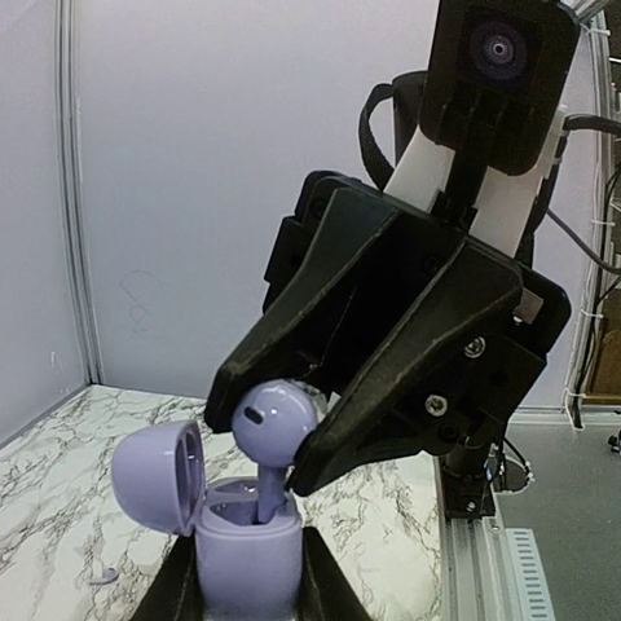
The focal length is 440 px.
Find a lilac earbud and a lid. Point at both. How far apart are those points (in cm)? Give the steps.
Lilac earbud: pixel (273, 419), depth: about 7.5 cm
Lid: pixel (158, 475), depth: about 7.7 cm
Gap in the image plane: about 2.4 cm
Depth gap = 7.7 - 7.5 = 0.2 cm
Distance = sqrt(gap in the image plane^2 + depth gap^2) = sqrt(2.4^2 + 0.2^2) = 2.4 cm
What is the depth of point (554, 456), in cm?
55.5
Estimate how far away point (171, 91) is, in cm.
74.3
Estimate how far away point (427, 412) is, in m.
0.120
